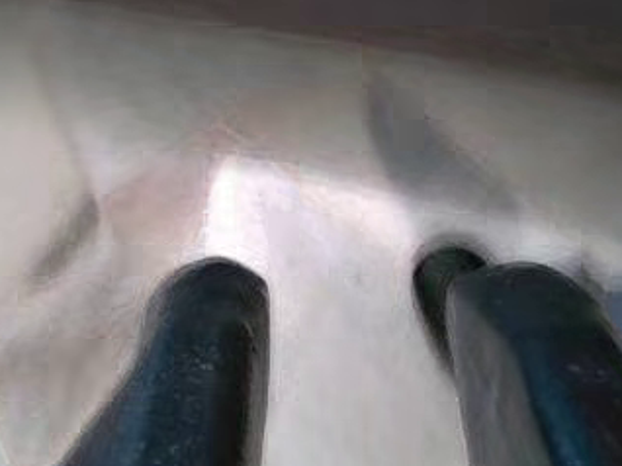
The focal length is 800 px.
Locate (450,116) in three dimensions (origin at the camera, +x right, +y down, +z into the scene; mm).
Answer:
(113, -94, 645)

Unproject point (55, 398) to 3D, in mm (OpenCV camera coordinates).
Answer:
(-221, 143, 678)

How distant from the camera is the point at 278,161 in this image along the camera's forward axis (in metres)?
0.664

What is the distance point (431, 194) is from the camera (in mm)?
643

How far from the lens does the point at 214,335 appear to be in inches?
2.89

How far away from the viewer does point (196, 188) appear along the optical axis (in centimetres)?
67.5

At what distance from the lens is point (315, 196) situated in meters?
0.657

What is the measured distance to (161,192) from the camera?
68.0cm

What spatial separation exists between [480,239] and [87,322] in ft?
1.113

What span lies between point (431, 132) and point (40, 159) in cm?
34.8

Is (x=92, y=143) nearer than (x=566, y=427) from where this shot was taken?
No

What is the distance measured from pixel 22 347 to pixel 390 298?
323 millimetres

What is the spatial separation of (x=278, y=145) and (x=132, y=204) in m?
0.138

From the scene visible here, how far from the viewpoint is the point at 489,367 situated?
8.1 centimetres

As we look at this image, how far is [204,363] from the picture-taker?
2.72 inches

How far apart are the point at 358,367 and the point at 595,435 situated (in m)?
0.586

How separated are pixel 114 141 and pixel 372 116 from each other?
8.96 inches

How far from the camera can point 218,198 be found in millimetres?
671

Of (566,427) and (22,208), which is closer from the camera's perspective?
(566,427)

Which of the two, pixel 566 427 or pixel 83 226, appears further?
pixel 83 226

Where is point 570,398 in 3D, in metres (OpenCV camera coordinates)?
(0.022, 0.014, 0.066)
